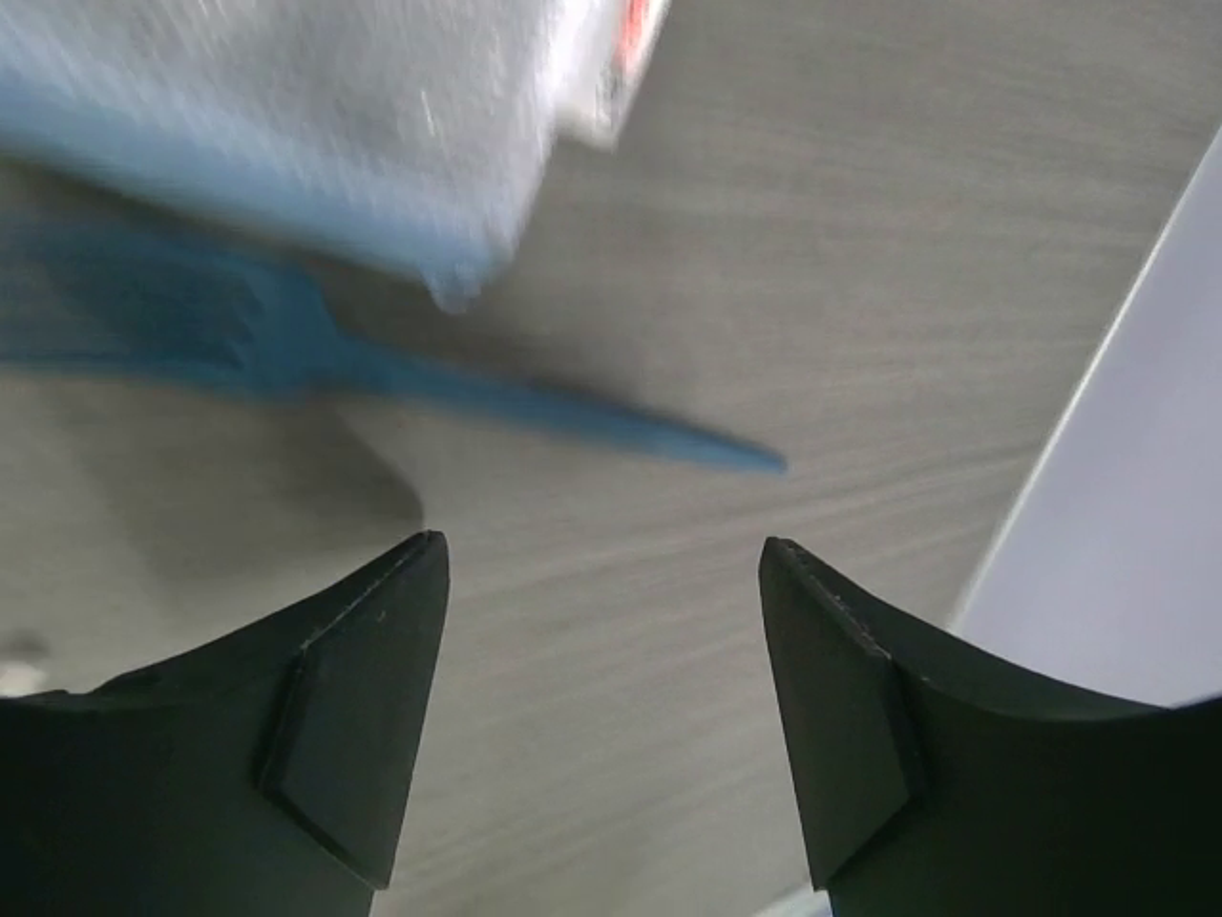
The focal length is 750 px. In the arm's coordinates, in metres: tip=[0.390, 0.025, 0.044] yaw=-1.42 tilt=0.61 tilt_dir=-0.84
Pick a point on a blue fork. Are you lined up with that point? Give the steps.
Blue fork: at (100, 297)
Where the gripper would land if it went straight down: (543, 485)
Gap right in the image ~ -0.069 m
Gap up in the image ~ 0.057 m
Image right, in the arm's axes = (cos(yaw), sin(yaw)) = (cos(-1.42), sin(-1.42)) = (0.150, -0.989)
Image up, in the arm's axes = (-sin(yaw), cos(yaw)) = (0.989, 0.150)
Move = gap right * image right + gap up * image up = -0.069 * (0.150, -0.989) + 0.057 * (0.989, 0.150) = (0.046, 0.077) m
New position = tip + move = (0.390, 0.025) + (0.046, 0.077) = (0.436, 0.102) m
Distance to move = sqrt(0.046**2 + 0.077**2) = 0.090 m
Lined up (within 0.02 m)? 0.090 >= 0.02, so no
